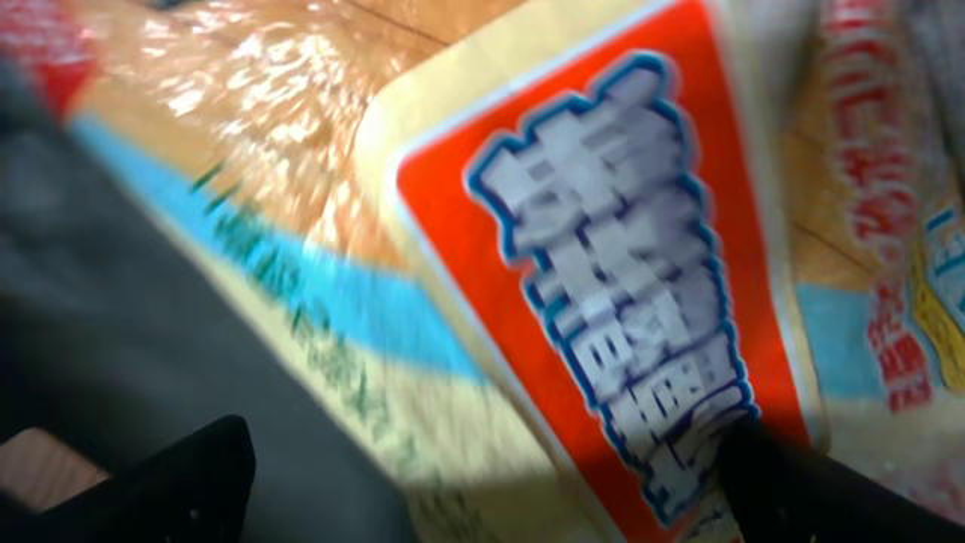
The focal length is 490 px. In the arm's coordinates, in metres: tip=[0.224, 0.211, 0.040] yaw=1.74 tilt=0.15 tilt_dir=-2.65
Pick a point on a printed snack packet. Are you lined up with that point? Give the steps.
Printed snack packet: pixel (570, 172)
Going straight down, the gripper lands at: (481, 445)
Gap right in the image ≈ 0.012 m
Gap up in the image ≈ 0.055 m
Image right, in the arm's axes = (cos(yaw), sin(yaw)) = (cos(1.74), sin(1.74)) = (-0.168, 0.986)
Image up, in the arm's axes = (-sin(yaw), cos(yaw)) = (-0.986, -0.168)
Move = gap right × image right + gap up × image up = 0.012 × (-0.168, 0.986) + 0.055 × (-0.986, -0.168) = (-0.056, 0.003) m
Target = tip + move = (0.224, 0.211) + (-0.056, 0.003) = (0.168, 0.214) m
Length of the move = √((-0.056)² + 0.003²) = 0.056 m
Lined up (within 0.02 m)? 0.056 ≥ 0.02, so no
